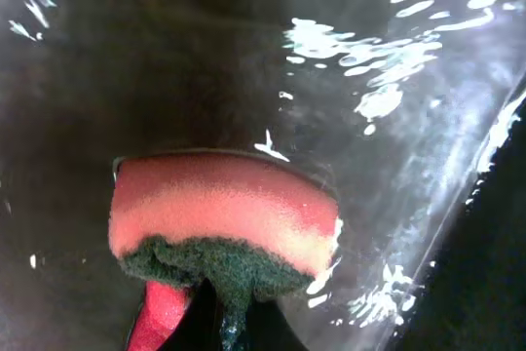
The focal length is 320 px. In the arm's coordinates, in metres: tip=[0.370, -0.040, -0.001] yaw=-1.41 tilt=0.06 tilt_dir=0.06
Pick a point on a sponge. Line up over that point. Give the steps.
Sponge: at (222, 219)
Going straight down, the gripper lands at: (230, 278)
Offset right in the image ≈ -0.002 m
Offset up in the image ≈ 0.030 m
Image right, in the arm's axes = (cos(yaw), sin(yaw)) = (cos(-1.41), sin(-1.41)) = (0.160, -0.987)
Image up, in the arm's axes = (-sin(yaw), cos(yaw)) = (0.987, 0.160)
Move = offset right × image right + offset up × image up = -0.002 × (0.160, -0.987) + 0.030 × (0.987, 0.160) = (0.029, 0.007) m
New position = tip + move = (0.370, -0.040) + (0.029, 0.007) = (0.399, -0.033) m
Length of the move = √(0.029² + 0.007²) = 0.030 m
Already lined up (within 0.02 m)? 0.030 ≥ 0.02, so no
